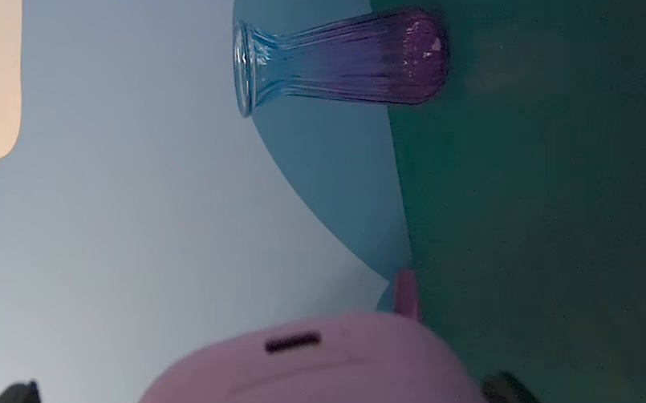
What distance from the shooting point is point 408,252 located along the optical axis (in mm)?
749

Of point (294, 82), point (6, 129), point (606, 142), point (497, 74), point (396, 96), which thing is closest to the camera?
point (606, 142)

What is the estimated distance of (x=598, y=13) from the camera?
15.70 inches

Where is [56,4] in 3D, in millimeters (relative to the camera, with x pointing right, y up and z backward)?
(-379, 260, -689)

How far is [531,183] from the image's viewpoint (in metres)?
0.496

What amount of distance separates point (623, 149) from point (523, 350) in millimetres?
211

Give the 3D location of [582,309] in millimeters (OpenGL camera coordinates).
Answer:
(190, -70, -463)

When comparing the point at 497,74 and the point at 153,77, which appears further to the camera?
the point at 153,77

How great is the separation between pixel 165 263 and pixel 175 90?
0.731 ft

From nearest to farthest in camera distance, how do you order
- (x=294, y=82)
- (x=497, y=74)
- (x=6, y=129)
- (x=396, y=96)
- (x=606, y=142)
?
(x=606, y=142) → (x=497, y=74) → (x=294, y=82) → (x=396, y=96) → (x=6, y=129)

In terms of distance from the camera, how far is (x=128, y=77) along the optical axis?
0.716 metres

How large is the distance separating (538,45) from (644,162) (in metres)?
0.123

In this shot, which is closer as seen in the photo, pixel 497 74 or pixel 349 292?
pixel 497 74

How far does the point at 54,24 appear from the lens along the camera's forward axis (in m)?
0.687

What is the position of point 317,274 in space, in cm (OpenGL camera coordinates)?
(-1.4, -8.8, -77.9)

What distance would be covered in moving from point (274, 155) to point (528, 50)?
380 millimetres

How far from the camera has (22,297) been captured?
0.671 meters

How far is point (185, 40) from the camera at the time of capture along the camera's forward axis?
29.16 inches

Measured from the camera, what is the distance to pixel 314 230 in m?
0.780

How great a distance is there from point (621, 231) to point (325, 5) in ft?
1.695

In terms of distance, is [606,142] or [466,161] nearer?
[606,142]

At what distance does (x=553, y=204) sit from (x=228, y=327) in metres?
0.441

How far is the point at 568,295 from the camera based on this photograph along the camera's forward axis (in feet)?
1.556
